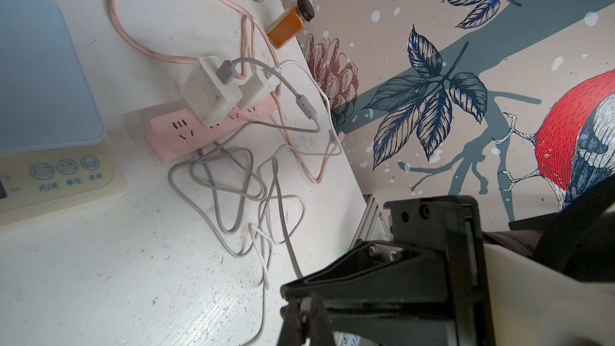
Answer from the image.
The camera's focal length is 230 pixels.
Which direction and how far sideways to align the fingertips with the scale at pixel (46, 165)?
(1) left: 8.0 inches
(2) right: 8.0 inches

1

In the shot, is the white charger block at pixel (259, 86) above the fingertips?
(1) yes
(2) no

1

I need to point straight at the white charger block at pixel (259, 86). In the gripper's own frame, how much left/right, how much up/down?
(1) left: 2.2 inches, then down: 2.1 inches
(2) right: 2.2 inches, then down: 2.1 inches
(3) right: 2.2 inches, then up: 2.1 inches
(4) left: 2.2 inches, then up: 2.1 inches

4

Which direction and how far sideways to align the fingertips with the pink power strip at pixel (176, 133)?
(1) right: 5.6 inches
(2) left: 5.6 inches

2

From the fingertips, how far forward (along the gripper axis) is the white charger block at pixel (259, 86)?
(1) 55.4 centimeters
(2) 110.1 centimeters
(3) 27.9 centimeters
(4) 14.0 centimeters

3

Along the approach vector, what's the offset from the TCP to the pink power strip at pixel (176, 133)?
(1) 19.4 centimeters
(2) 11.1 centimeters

1

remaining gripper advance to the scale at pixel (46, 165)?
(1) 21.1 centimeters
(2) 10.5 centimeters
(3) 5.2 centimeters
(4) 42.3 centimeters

2

